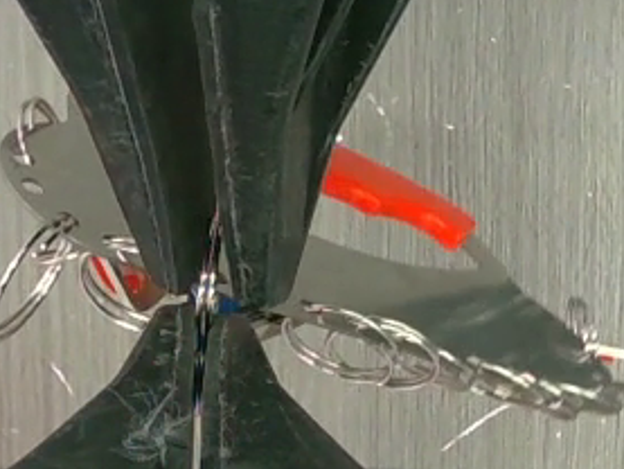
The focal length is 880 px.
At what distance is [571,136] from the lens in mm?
462

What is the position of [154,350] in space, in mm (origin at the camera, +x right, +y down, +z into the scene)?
(-22, 16, 119)

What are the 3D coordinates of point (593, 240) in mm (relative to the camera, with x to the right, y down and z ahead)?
(140, 3, 462)

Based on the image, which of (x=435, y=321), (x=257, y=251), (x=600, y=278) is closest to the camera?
(x=257, y=251)

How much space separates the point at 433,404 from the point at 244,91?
410 millimetres

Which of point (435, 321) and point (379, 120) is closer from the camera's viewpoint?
point (435, 321)

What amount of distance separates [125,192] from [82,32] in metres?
0.025

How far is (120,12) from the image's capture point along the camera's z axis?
0.323 feet

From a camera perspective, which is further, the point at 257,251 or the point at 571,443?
the point at 571,443

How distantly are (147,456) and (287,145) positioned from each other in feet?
0.150

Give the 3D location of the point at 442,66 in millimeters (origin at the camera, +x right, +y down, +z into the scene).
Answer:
(68, -89, 477)

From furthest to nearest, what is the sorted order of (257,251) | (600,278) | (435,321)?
1. (600,278)
2. (435,321)
3. (257,251)

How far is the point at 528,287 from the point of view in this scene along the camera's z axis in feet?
1.552

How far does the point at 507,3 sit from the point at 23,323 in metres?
0.353

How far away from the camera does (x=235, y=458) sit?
0.084m

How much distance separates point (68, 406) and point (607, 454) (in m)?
0.322

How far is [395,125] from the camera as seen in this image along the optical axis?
0.487m

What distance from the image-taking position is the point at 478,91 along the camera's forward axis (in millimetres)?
472

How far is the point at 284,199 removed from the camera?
0.392ft

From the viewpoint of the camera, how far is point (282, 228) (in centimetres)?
12.3

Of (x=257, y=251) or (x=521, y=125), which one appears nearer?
(x=257, y=251)

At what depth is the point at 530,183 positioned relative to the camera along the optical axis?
469 mm

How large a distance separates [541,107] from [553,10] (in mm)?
49
